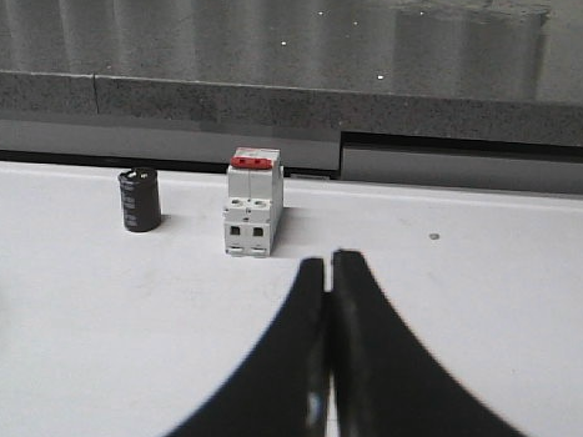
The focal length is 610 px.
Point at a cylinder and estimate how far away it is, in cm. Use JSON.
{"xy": [140, 180], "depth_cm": 48.6}
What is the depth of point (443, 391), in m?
0.070
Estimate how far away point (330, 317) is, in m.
0.090
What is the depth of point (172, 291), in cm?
43.6
